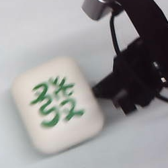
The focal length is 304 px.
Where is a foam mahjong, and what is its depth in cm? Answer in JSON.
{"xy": [56, 105], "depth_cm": 33.4}
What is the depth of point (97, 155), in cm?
38.9
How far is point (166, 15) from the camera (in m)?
0.452
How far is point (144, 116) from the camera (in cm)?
40.9
